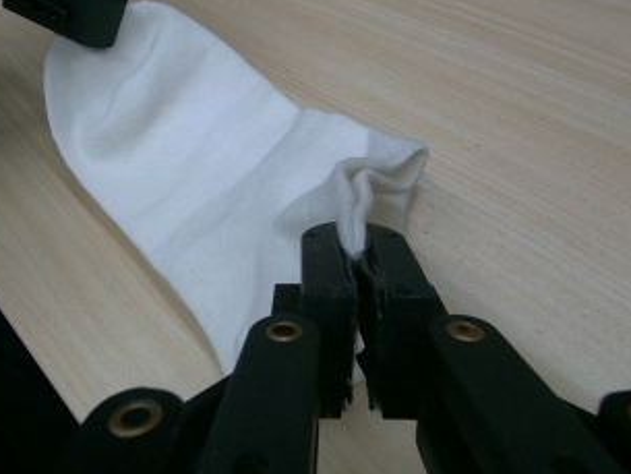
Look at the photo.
Measured point to point, pixel (433, 5) and the sock located at (212, 160) are 0.124 metres apart.
In the depth comparison of pixel (290, 156) and pixel (340, 183), the closer one is pixel (340, 183).
Between pixel (433, 5) and pixel (21, 272), the one that lies farther from the camera is pixel (433, 5).
The camera sees the sock located at (212, 160) at a depth of 0.179 metres.
From the viewpoint of this photo, pixel (106, 193) is 0.179 metres away.
